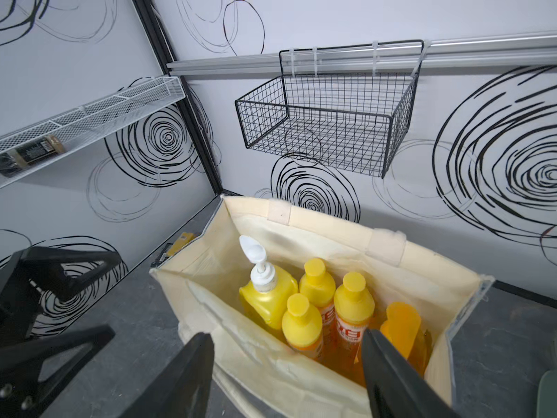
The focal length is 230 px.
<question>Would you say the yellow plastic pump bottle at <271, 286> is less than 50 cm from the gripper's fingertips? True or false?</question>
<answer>true</answer>
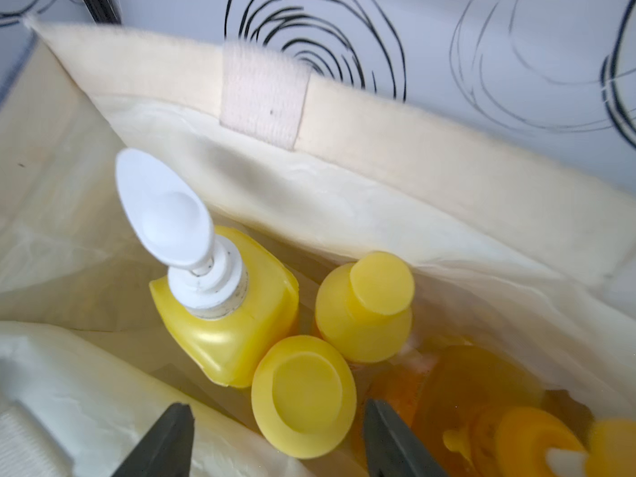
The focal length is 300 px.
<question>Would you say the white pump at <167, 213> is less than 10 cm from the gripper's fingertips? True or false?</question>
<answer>true</answer>
